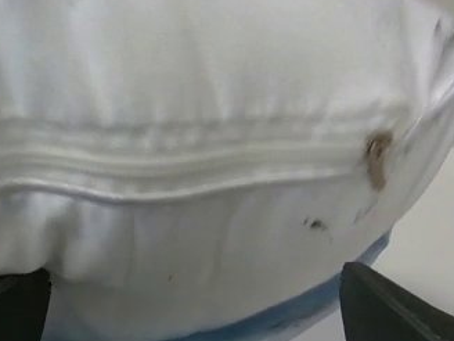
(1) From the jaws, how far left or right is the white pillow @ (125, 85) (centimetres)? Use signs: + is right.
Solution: -1.8
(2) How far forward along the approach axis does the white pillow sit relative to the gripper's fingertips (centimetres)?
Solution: 3.5
